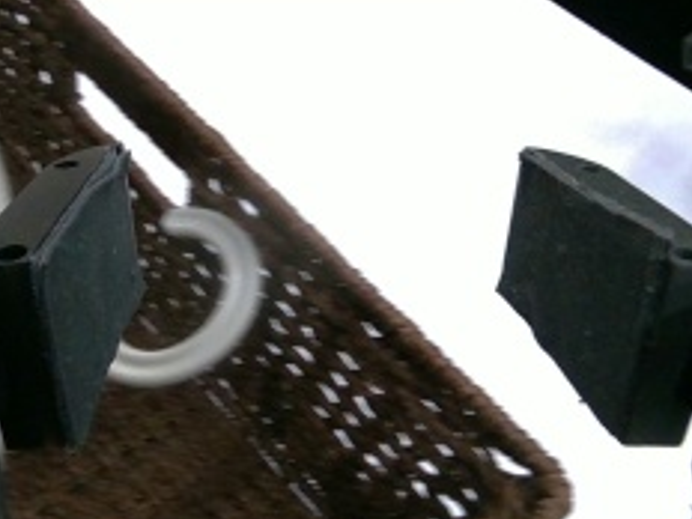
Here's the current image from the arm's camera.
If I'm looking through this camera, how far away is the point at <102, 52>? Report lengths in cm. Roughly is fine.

23cm

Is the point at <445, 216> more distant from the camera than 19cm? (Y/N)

Y

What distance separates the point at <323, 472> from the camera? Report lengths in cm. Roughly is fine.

25cm

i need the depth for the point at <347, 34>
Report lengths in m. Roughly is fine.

0.50m

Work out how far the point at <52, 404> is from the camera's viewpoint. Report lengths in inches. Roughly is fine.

3in

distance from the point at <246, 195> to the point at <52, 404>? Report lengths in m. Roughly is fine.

0.13m

